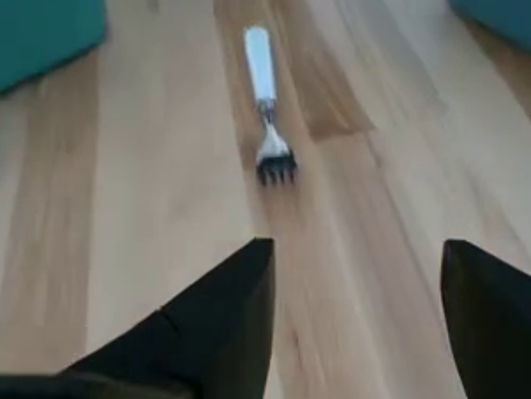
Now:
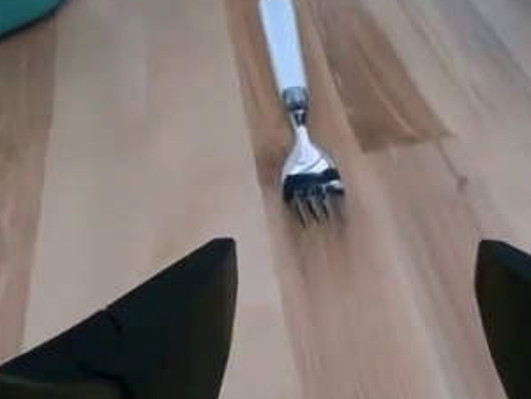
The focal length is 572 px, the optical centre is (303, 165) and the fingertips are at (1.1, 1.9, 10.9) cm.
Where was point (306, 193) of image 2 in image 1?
[272, 169]
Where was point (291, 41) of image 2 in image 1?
[267, 65]
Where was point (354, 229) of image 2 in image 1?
[304, 193]
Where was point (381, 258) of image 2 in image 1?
[320, 211]
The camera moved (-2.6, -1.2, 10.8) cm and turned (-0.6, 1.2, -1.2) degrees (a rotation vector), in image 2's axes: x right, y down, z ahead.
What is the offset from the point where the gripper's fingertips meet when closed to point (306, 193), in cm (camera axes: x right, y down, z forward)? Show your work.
Same point in image 1: (272, 169)
Lens distortion: small
Corrected for the turn = (272, 169) rotated by (0.6, -1.2, 1.2) degrees = (260, 162)
Parallax in x = 260 - 306 = -46 px
Pixels from centre = 260 - 303 = -43 px
Depth = (focal length × move right - pixels from centre × move ahead) / parallax = (572 × (-2.6) - (-43) × 10.8) / (-46) = (-1487.2 - (-464.4)) / (-46) = -1022.8 / (-46) = 22.2 cm
Right of the camera = (x - centre x) × depth / focal length = (306 - 303) × 22.2 / 572 = 0.1 cm
Down from the camera = (y - centre y) × depth / focal length = (193 - 165) × 22.2 / 572 = 1.1 cm
Offset = (right, down, depth) - fingertips = (0.1, 1.1, 22.2) - (1.1, 1.9, 10.9) = (-1.0, -0.8, 11.3) cm
Would closing now pinch that exact spot? no
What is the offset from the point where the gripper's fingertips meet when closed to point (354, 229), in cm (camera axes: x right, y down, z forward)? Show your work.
Same point in image 1: (304, 193)
Lens distortion: small
Corrected for the turn = (304, 193) rotated by (0.6, -1.2, 1.2) degrees = (291, 187)
Parallax in x = 291 - 354 = -63 px
Pixels from centre = 291 - 303 = -12 px
Depth = (focal length × move right - pixels from centre × move ahead) / parallax = (572 × (-2.6) - (-12) × 10.8) / (-63) = (-1487.2 - (-129.6)) / (-63) = -1357.6 / (-63) = 21.5 cm
Right of the camera = (x - centre x) × depth / focal length = (354 - 303) × 21.5 / 572 = 1.9 cm
Down from the camera = (y - centre y) × depth / focal length = (229 - 165) × 21.5 / 572 = 2.4 cm
Offset = (right, down, depth) - fingertips = (1.9, 2.4, 21.5) - (1.1, 1.9, 10.9) = (0.8, 0.5, 10.6) cm
Would closing now pinch that exact spot? no
